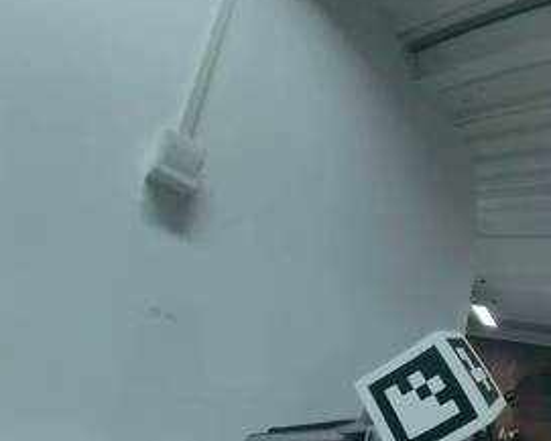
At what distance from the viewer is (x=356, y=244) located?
965 millimetres

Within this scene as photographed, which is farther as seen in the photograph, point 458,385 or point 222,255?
point 222,255

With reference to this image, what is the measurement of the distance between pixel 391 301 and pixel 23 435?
3.782 feet

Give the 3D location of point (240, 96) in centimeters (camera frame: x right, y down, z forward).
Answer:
(-6.8, -28.4, 71.4)

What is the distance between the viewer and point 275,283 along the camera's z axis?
2.310 ft

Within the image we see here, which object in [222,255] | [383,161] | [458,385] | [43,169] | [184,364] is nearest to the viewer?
[458,385]

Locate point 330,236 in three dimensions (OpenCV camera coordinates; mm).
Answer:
(149, 42, 873)

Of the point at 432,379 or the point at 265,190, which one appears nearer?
the point at 432,379

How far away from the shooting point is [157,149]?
1.663ft

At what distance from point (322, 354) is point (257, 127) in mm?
602

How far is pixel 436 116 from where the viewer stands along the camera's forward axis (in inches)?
67.78

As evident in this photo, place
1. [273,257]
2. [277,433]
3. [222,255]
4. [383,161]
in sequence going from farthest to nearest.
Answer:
[383,161] → [273,257] → [222,255] → [277,433]

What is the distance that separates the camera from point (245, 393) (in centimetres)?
60.3

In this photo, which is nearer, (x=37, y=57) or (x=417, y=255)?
(x=37, y=57)

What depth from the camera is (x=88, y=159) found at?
0.455 metres

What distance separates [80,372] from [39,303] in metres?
0.135

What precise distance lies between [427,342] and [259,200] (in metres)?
0.547

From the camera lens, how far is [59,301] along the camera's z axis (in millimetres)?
379

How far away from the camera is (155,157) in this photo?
50.2cm

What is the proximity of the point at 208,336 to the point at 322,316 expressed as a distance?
0.361 m

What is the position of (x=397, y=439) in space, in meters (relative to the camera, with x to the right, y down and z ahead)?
(0.083, 0.125, 0.159)

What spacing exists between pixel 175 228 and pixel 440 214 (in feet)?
4.639

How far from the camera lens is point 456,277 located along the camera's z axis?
1.714 meters
